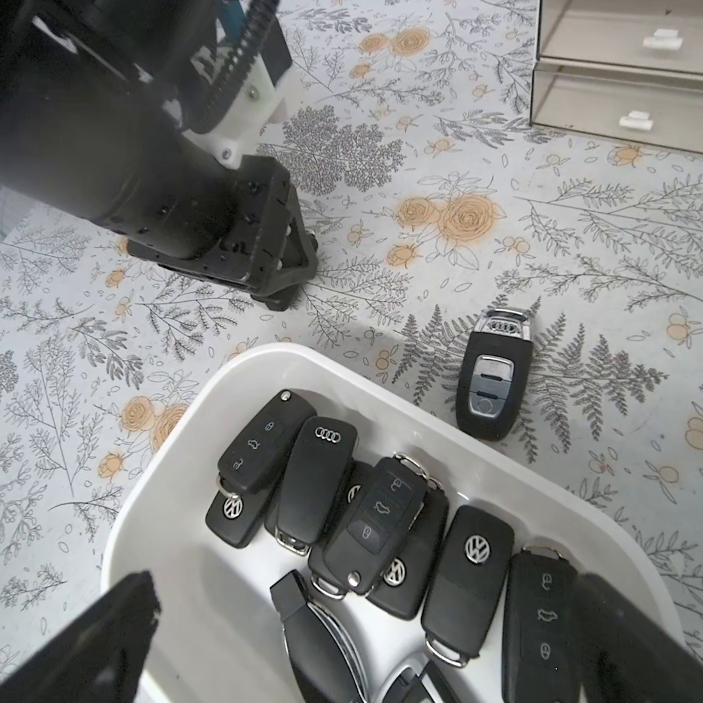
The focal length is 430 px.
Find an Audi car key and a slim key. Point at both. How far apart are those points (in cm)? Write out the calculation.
Audi car key: pixel (492, 383), depth ~ 25.7 cm
Slim key: pixel (398, 594), depth ~ 22.4 cm
Gap in the image plane ~ 11.6 cm
Depth gap = 25.7 - 22.4 = 3.3 cm
Distance = sqrt(gap in the image plane**2 + depth gap**2) = sqrt(11.6**2 + 3.3**2) = 12.1 cm
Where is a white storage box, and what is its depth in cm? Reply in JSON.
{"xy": [220, 681], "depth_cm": 21.2}
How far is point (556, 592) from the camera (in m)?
0.205
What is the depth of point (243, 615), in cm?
25.4
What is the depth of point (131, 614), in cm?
8.7
